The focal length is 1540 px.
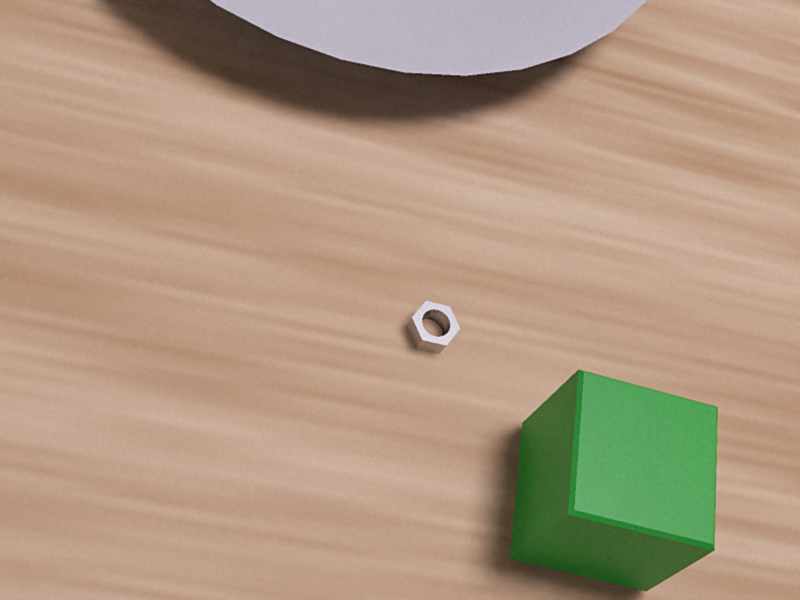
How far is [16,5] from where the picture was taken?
343mm

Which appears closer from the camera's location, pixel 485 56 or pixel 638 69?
pixel 485 56

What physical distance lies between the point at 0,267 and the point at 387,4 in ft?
0.373

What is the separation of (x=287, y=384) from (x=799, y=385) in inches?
4.97

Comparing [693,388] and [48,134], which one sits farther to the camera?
[693,388]

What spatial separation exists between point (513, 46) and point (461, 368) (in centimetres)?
7.8

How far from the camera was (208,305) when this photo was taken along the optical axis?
0.326m

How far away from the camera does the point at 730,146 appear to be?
393mm

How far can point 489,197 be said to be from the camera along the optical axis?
0.362m

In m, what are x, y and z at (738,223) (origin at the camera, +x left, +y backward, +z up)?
(-0.084, -0.383, 0.019)

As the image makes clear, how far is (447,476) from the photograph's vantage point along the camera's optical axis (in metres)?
0.326

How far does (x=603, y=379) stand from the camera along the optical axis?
1.022 ft

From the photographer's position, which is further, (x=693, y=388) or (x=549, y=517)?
(x=693, y=388)

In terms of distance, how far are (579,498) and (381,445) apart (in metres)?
0.048

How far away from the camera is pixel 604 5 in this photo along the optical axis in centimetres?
37.3

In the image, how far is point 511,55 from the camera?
355 mm

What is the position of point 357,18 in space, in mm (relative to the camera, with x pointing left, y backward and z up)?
(10, -356, 65)

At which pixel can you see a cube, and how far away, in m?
[616,482], 0.302 m
